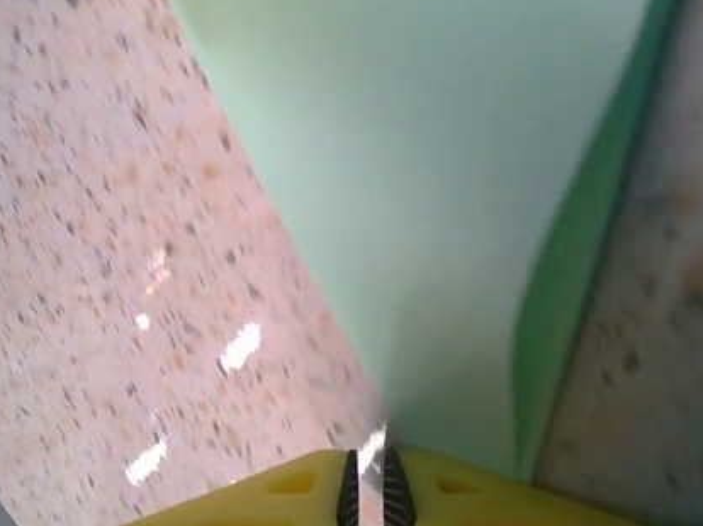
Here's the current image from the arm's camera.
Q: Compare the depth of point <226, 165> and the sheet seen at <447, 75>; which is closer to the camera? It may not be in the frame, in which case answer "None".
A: Pretty sure it's the sheet seen at <447, 75>.
